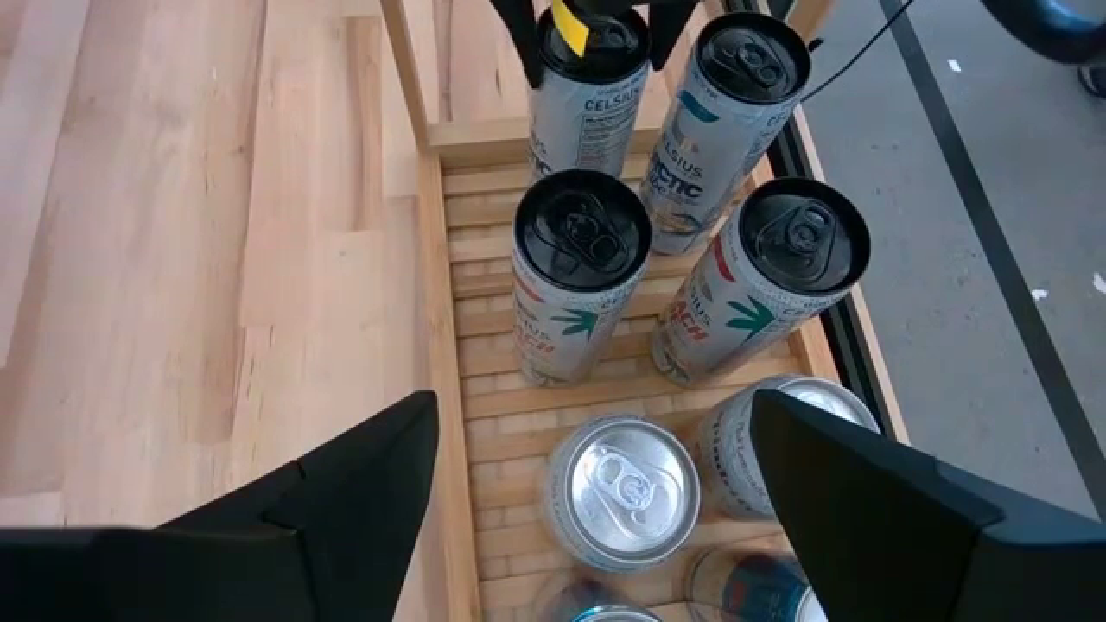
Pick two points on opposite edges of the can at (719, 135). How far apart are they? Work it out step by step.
Real size ≈ 5.2 cm
Edge pixels: (667, 113), (760, 154)
Apparent size = √((760 − 667)² + (154 − 113)²) = 102 px
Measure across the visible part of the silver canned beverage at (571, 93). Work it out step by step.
Real size ≈ 5.1 cm
Edge pixels: (531, 92), (641, 95)
Apparent size = √((641 − 531)² + (95 − 92)²) = 110 px
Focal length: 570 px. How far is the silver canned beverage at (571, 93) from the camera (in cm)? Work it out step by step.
Depth = focal length × real size ÷ apparent size = 570 × 5.1 ÷ 110 = 26.4 cm
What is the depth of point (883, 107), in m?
1.474
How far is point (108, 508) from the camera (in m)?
0.322
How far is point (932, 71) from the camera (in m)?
1.524
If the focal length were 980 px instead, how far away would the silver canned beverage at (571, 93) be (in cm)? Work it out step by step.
Depth = focal length × real size ÷ apparent size = 980 × 5.1 ÷ 110 = 45.4 cm
